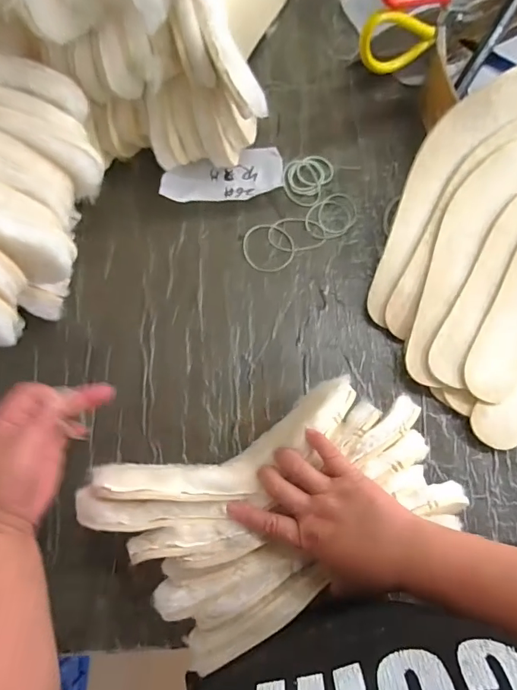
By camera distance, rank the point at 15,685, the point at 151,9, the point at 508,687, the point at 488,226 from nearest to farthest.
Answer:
the point at 508,687, the point at 15,685, the point at 151,9, the point at 488,226

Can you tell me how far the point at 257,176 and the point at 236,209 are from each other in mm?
48

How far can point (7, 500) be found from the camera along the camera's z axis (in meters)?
0.361

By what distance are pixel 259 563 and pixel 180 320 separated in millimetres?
286

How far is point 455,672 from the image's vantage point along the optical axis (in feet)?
0.657

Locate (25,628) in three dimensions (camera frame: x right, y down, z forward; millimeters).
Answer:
(-172, 210, 330)

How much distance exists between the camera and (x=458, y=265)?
0.494 meters

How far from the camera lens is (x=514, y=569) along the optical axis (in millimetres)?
287

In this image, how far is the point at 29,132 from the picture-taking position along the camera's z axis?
1.408ft

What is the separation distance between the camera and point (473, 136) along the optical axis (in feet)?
1.553

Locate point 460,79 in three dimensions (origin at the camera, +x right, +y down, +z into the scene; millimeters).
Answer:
(215, -276, 509)

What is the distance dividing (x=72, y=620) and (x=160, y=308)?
35.3 cm

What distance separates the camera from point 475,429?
0.474 metres

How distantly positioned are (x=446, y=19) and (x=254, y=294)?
0.336 m

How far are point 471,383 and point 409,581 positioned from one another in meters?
0.241

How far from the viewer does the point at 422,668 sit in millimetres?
208

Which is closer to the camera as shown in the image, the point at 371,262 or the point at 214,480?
the point at 214,480

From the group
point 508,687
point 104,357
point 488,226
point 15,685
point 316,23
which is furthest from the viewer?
point 316,23

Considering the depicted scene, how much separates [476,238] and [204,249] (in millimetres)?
304

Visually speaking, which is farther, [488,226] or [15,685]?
[488,226]

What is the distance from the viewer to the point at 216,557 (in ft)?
1.278

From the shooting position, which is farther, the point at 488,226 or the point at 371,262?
the point at 371,262

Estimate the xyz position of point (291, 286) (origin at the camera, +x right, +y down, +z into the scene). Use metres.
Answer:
(0.040, -0.065, 0.548)
